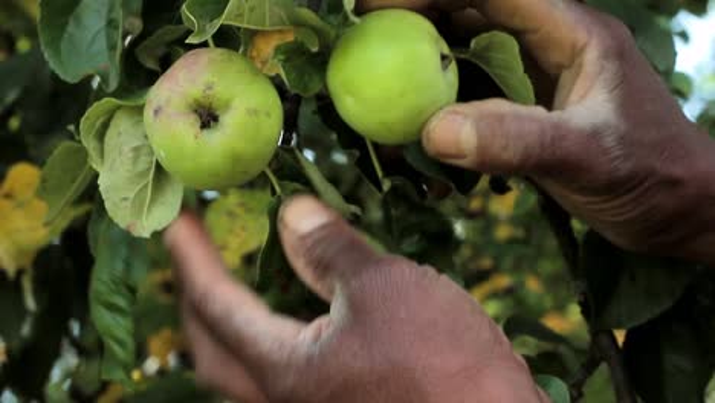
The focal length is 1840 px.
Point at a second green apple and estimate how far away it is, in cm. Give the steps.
Position in the image: (391, 75)
Opposite edges: (368, 138), (414, 12)
Apparent span = √((414 − 368)² + (138 − 12)²) = 134 px
True span ≈ 5.5 cm
Depth = focal length × true span ÷ apparent span = 1840 × 5.5 ÷ 134 = 75.5 cm
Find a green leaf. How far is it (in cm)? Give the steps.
Position in the image: (115, 293)
Opposite edges: (100, 208), (118, 380)
Apparent span = √((118 − 100)² + (380 − 208)²) = 173 px
True span ≈ 8.3 cm
Depth = focal length × true span ÷ apparent span = 1840 × 8.3 ÷ 173 = 88.3 cm
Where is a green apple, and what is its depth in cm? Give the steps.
Position in the image: (213, 119)
Opposite edges: (194, 51), (231, 185)
Apparent span = √((231 − 194)² + (185 − 51)²) = 139 px
True span ≈ 5.7 cm
Depth = focal length × true span ÷ apparent span = 1840 × 5.7 ÷ 139 = 75.5 cm
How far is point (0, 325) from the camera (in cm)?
117.2
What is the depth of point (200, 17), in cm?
75.4
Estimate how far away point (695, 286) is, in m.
0.966
